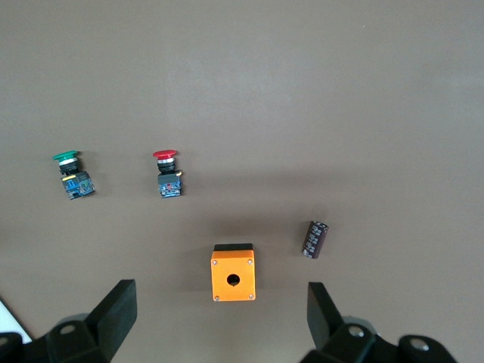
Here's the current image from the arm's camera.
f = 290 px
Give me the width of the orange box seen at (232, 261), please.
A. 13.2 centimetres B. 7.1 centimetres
B
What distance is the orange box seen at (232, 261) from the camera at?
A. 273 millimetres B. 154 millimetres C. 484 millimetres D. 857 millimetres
C
